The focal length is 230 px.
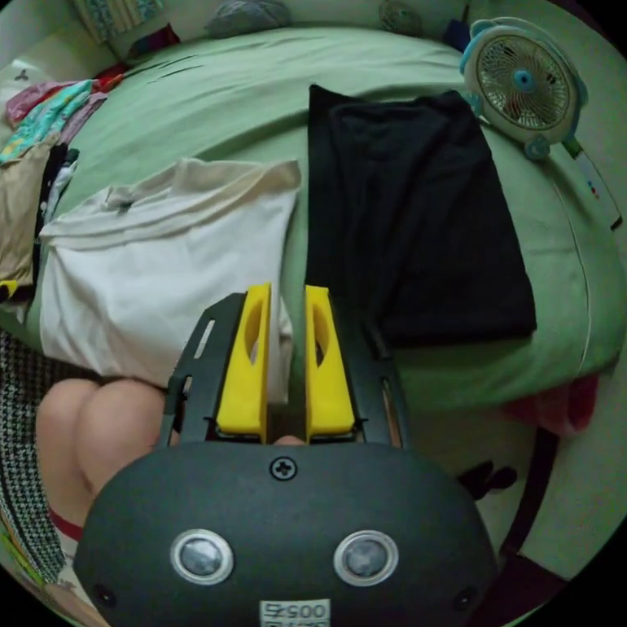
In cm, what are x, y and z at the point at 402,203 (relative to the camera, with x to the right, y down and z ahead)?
(10.6, -12.4, 23.6)

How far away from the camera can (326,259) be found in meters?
0.225

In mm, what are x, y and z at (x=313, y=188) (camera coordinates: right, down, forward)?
(3, -151, 251)

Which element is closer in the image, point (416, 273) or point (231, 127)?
point (416, 273)

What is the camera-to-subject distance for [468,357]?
0.748 ft

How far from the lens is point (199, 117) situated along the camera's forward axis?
30.8cm

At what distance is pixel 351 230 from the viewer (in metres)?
0.220

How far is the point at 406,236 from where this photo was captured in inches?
8.91

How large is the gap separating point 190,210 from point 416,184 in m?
0.291

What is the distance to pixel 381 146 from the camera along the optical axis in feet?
0.843

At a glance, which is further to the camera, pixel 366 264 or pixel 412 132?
pixel 412 132

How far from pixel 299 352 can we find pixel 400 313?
0.103 meters

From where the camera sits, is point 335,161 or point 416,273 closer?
point 416,273

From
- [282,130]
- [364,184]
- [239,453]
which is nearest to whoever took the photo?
[239,453]

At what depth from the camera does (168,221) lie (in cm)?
24.8

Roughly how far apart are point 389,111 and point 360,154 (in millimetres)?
133

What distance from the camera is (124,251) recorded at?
0.239 m

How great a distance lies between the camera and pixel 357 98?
26.8cm

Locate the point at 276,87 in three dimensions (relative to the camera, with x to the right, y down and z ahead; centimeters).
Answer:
(-6.4, -46.8, 32.5)

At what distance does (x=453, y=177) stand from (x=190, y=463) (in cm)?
36.3

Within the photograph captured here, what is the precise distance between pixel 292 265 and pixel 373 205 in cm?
11.3

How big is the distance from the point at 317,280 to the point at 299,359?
0.257 feet

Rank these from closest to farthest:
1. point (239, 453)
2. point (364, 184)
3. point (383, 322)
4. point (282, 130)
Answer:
point (239, 453) → point (383, 322) → point (364, 184) → point (282, 130)
